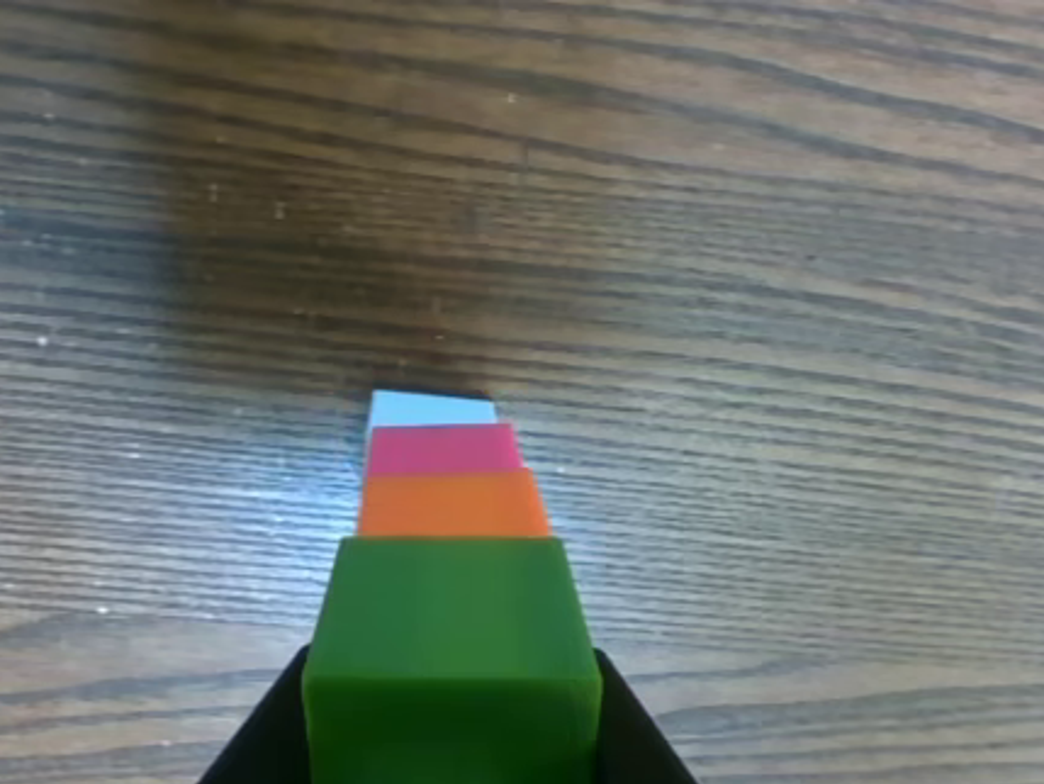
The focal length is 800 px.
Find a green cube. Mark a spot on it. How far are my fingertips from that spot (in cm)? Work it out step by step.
Where the fingertips would meet: at (455, 683), depth ≈ 9.8 cm
Green cube: at (453, 680), depth ≈ 7.3 cm
Ahead = object depth - fingertip depth = 7.3 - 9.8 = -2.5 cm
Right of the fingertips ≈ 0.0 cm
Down from the fingertips ≈ -0.8 cm
Straight-line distance = √(ahead² + right² + down²) = √((-2.5)² + 0.0² + (-0.8)²) = 2.6 cm
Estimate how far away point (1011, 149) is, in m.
0.156
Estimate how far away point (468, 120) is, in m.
0.151
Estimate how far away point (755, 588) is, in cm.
19.1
